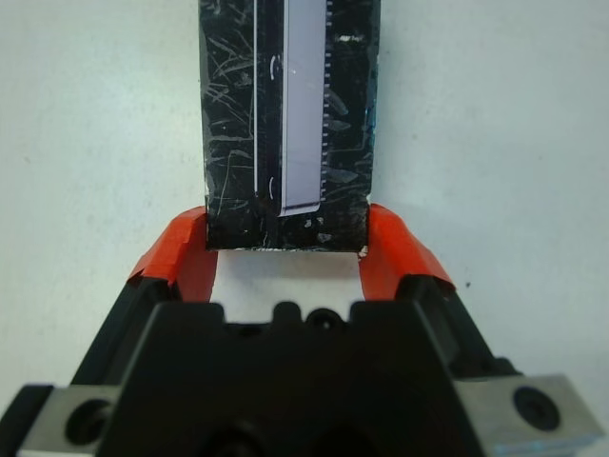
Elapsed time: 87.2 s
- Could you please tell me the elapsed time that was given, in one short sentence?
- The elapsed time is 87.2 s.
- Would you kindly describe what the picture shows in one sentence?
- A two-fingered gripper with red-orange tips is closed around a scuffed black rectangular object with a pale strip on it, above a plain whitish surface.
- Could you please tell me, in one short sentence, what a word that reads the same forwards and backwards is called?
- It is called a palindrome.
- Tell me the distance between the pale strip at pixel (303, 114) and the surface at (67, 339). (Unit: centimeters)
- Around 13.7 cm.
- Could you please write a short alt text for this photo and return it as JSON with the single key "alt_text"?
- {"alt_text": "A gripper with red-orange fingertips holding a scratched black rectangular object over a pale surface"}
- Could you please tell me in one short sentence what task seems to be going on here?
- A gripper seems to be grasping a black rectangular object.
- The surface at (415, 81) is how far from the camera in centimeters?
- The camera is 12.8 cm from the surface at (415, 81).
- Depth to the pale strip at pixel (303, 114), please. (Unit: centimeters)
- Roughly 9.6 cm.
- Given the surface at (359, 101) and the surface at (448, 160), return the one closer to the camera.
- The surface at (359, 101) is nearer.
